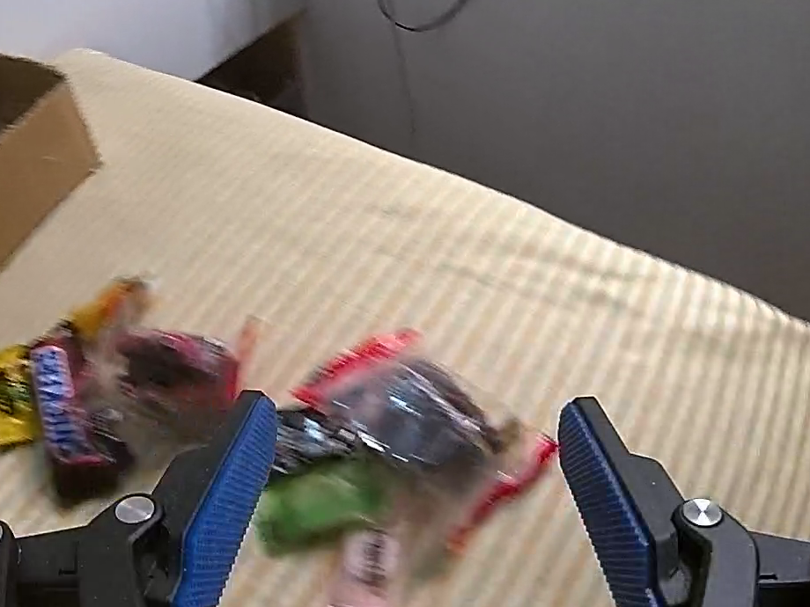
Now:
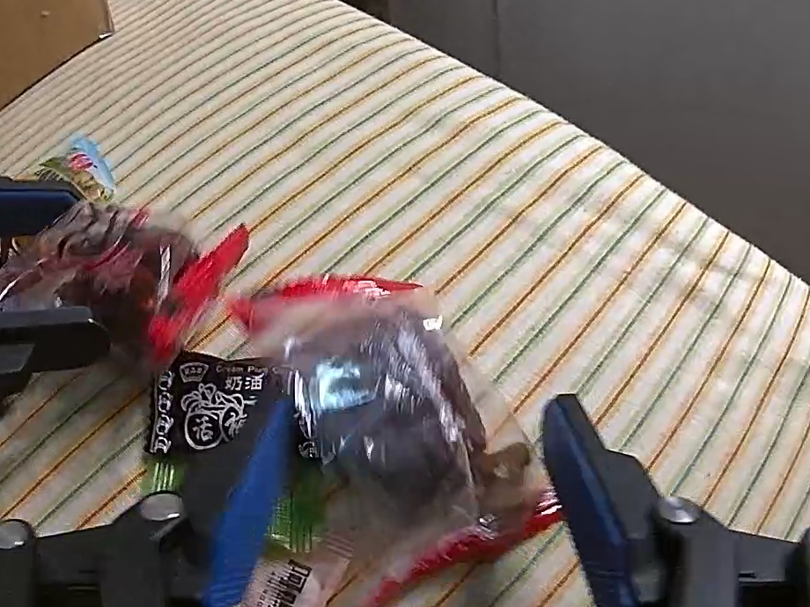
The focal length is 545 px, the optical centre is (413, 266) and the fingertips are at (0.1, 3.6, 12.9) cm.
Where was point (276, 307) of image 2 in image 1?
[327, 381]
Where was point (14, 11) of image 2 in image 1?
[23, 161]
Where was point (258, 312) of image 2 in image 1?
[316, 387]
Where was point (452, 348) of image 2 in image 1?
[445, 367]
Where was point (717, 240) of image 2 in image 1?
[611, 256]
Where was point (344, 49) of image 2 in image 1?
[307, 160]
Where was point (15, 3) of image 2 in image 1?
[23, 154]
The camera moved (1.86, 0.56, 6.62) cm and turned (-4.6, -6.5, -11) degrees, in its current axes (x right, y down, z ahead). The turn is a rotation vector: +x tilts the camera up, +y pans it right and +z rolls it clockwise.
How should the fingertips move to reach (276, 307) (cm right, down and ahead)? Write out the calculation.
Match in image 1: (327, 381)
Lens distortion: small
Without the rotation = (327, 381) rotated by (4.6, 6.5, 11) degrees = (374, 323)
Disparity in x = 374 - 276 = 98 px
Pixels from centre = 374 - 413 = -39 px
Depth = (focal length * move right - pixels from centre * move ahead) / disparity = (545 * 1.86 - (-39) * 6.62) / 98 = (1013.7 - (-258.18)) / 98 = 1271.88 / 98 = 13.0 cm
Right of the camera = (x - centre x) * depth / focal length = (276 - 413) * 13.0 / 545 = -3.3 cm
Down from the camera = (y - centre y) * depth / focal length = (307 - 266) * 13.0 / 545 = 1.0 cm
From the fingertips = (right, down, depth) - fingertips = (-3.3, 1.0, 13.0) - (0.1, 3.6, 12.9) = (-3.4, -2.6, 0.1) cm
Between the fingers? no
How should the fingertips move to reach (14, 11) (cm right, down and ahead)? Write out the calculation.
Match in image 1: (23, 161)
Lens distortion: too large to triangulate
Depth by eye ≈ 17.9 cm
Right of the camera ≈ -18.3 cm
Down from the camera ≈ -11.7 cm
From the fingertips = (right, down, depth) - fingertips = (-18.3, -11.7, 17.9) - (0.1, 3.6, 12.9) = (-18.4, -15.3, 5.0) cm
Between the fingers? no
